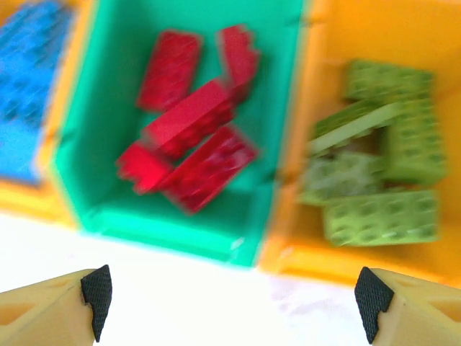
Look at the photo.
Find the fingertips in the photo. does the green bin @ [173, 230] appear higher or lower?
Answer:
The green bin @ [173, 230] is higher in the photo.
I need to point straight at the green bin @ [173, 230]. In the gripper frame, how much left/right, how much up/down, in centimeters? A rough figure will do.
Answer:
Shift 4 centimeters left and 4 centimeters down.
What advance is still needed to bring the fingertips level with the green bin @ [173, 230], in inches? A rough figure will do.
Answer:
3 inches forward.
